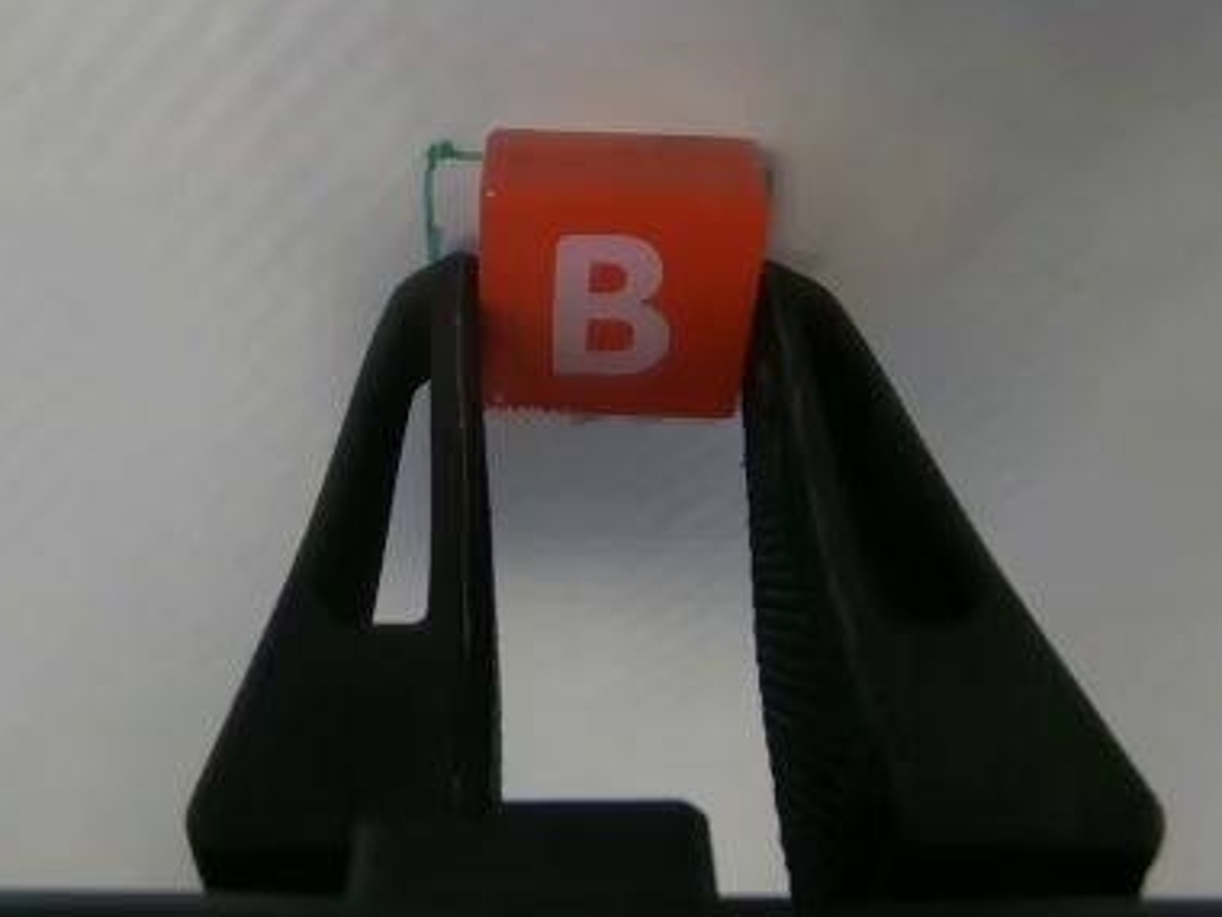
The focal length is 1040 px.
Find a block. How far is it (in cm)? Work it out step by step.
Pixel: (622, 236)
Opposite edges: (616, 414), (627, 135)
Span in the image = √((627 - 616)² + (414 - 135)²) = 279 px
Real span ≈ 3.2 cm
Distance from the camera = focal length × real span / span in the image = 1040 × 3.2 / 279 = 11.9 cm
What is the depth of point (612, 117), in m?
0.12
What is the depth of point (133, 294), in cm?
13.1
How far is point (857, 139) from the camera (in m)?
0.12
